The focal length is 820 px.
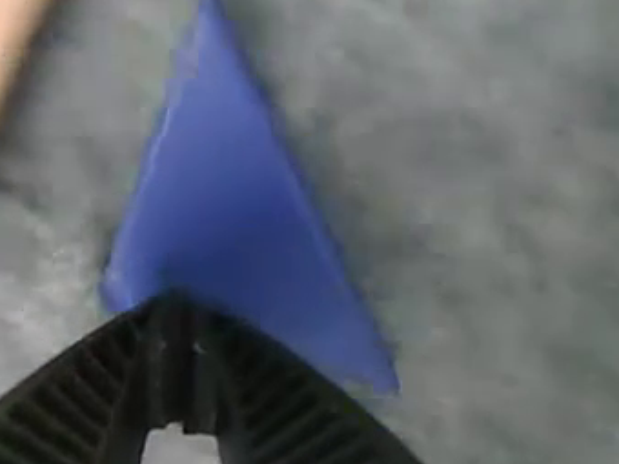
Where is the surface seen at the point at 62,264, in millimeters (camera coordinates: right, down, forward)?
(-37, 5, 122)

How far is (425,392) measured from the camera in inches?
5.36

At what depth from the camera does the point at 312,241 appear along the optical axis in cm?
12.3

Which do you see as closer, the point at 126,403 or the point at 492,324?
the point at 126,403

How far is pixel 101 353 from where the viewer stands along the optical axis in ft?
0.358

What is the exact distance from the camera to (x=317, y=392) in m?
0.107

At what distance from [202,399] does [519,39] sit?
0.066 meters

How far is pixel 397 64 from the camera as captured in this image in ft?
0.379

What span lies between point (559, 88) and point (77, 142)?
2.69 inches

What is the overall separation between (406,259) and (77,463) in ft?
0.189

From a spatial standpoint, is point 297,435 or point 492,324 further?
point 492,324

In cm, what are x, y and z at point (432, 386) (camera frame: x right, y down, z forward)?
(1.9, 2.4, 13.6)

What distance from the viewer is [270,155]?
0.383ft

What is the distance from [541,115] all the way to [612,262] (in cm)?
2.6

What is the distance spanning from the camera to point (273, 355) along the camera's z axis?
112 millimetres

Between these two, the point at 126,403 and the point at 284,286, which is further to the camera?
the point at 284,286

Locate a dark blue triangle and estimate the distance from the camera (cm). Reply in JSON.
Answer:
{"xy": [237, 215], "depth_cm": 12.0}

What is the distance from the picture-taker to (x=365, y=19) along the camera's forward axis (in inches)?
4.43
